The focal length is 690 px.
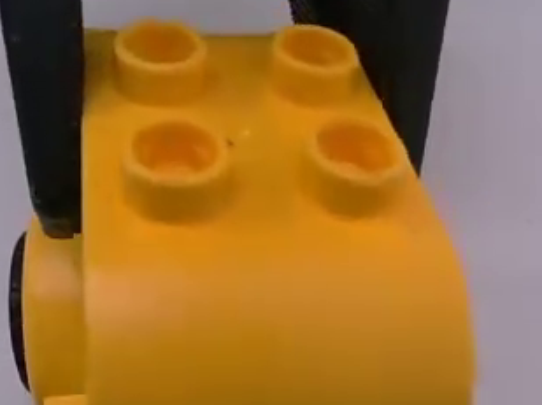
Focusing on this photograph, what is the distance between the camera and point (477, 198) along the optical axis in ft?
0.486

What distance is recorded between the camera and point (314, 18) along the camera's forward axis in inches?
4.01

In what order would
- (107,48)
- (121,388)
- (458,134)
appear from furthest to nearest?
(458,134)
(107,48)
(121,388)

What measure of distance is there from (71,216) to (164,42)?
21mm

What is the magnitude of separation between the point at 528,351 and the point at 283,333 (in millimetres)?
85

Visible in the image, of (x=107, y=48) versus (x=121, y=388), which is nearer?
(x=121, y=388)

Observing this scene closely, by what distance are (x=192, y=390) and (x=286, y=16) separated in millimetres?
150

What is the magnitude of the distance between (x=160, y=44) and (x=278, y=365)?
0.122 feet

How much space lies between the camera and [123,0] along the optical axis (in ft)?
0.622

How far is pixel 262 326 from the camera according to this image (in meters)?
0.054

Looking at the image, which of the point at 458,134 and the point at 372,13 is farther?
the point at 458,134

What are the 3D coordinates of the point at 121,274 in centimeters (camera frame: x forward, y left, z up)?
(5.4, 1.2, -0.6)

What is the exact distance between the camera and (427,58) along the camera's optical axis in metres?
0.077

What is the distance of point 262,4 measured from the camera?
19.1 centimetres

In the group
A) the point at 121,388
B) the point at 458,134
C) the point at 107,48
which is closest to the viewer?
the point at 121,388

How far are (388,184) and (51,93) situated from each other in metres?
0.033

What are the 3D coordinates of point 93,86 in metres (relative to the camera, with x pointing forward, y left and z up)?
(0.070, 0.018, 0.012)

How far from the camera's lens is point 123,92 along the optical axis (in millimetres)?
69

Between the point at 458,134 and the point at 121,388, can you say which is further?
the point at 458,134

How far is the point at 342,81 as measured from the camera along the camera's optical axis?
7.2cm

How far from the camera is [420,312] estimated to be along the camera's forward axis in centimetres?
5.7

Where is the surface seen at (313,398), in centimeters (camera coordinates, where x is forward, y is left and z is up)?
(5.4, -0.3, -1.6)
